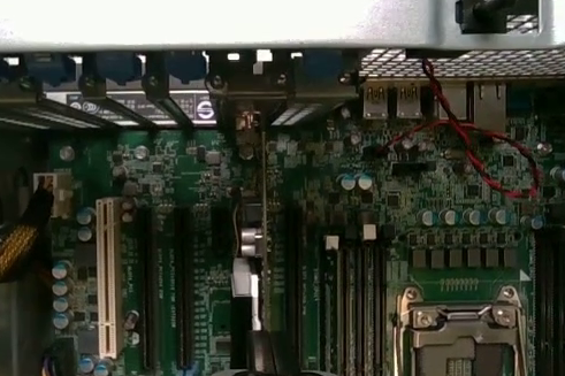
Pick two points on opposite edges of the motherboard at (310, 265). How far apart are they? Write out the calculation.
Real span ≈ 27.6 cm
Opposite edges: (52, 272), (542, 260)
Span in pixels = √((542 - 52)² + (272 - 260)²) = 490 px
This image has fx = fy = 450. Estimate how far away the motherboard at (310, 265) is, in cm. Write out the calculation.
Distance from the camera = focal length × real span / span in pixels = 450 × 27.6 / 490 = 25.3 cm
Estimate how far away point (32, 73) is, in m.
0.14
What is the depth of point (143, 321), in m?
0.26
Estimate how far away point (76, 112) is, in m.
0.19
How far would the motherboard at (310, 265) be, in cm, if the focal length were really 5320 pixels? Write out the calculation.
Distance from the camera = focal length × real span / span in pixels = 5320 × 27.6 / 490 = 299.7 cm
